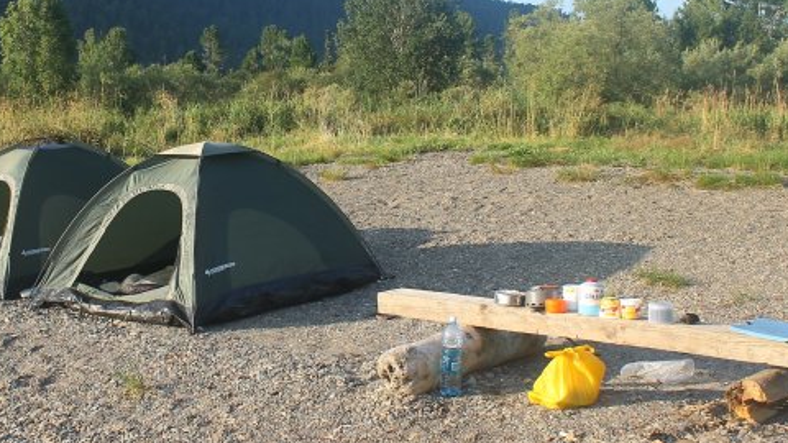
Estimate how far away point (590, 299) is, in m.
5.086
